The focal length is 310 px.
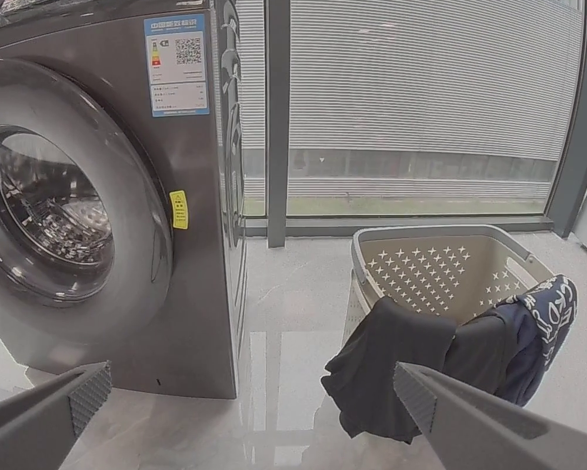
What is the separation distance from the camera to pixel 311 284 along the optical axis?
3.318ft

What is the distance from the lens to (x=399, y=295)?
71.4cm

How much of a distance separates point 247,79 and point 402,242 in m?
0.72

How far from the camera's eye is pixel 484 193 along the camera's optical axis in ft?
4.42

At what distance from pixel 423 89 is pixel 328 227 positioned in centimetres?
65.5

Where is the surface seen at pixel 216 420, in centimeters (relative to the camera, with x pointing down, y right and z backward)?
(40.0, -15.2, -59.0)

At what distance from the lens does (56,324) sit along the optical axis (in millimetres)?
441

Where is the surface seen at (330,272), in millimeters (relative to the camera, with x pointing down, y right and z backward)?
(129, 128, -1070)

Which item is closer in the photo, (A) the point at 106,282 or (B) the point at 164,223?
(B) the point at 164,223

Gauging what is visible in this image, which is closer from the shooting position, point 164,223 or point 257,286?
point 164,223

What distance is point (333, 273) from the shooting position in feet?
3.50

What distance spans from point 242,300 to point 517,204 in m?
1.48

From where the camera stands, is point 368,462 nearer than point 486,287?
Yes

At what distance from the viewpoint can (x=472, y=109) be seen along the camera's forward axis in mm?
1129

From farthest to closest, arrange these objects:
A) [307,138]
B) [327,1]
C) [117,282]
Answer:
[307,138] > [327,1] > [117,282]

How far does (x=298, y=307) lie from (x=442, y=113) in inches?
36.52

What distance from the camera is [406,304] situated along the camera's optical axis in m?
0.73

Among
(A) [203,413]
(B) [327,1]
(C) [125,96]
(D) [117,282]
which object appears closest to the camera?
(C) [125,96]

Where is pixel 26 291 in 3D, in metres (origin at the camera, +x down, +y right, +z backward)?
(0.113, -0.473, -0.422)

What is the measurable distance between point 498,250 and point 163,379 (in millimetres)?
775

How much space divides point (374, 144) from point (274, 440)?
1038mm

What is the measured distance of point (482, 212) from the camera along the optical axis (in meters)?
1.40

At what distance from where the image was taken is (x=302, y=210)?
1285mm
